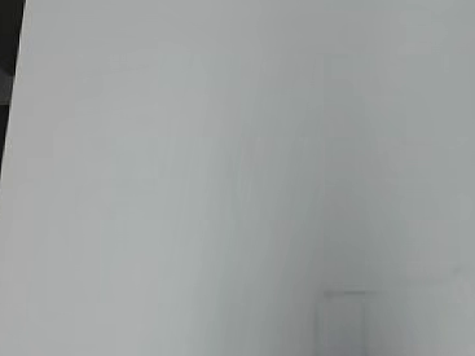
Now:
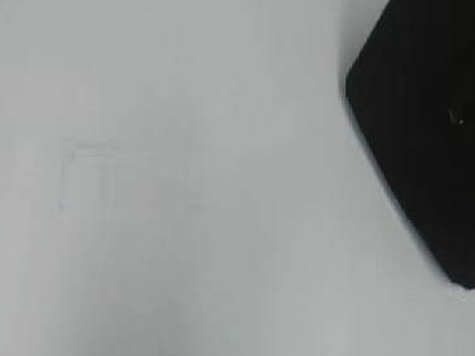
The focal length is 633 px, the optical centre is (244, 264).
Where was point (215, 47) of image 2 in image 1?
[460, 175]
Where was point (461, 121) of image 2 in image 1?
out of view
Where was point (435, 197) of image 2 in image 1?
out of view
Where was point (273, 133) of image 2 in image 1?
out of view
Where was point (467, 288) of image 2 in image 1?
out of view
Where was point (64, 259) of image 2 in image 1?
out of view
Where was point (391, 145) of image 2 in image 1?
out of view
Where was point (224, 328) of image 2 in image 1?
out of view
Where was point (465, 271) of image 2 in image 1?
out of view
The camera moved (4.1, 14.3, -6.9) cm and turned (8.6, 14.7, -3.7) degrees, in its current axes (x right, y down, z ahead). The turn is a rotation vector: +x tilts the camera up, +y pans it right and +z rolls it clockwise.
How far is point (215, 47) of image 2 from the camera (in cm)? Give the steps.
In image 1: (460, 175)
Lens distortion: small
With the camera's turn undone = (460, 175) rotated by (-8.6, -14.7, 3.7) degrees = (291, 281)
Shift in y = 281 - 47 = 234 px
Pixels from centre = 281 - 264 = 17 px
Depth = (focal length * move down - pixels from centre * move ahead) / shift = (633 * 14.3 - 17 * (-6.9)) / 234 = (9051.9 - (-117.3)) / 234 = 9169.2 / 234 = 39.2 cm
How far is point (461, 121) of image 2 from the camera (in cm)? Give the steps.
In image 1: out of view, so can't triangulate
Depth ≈ 27.9 cm
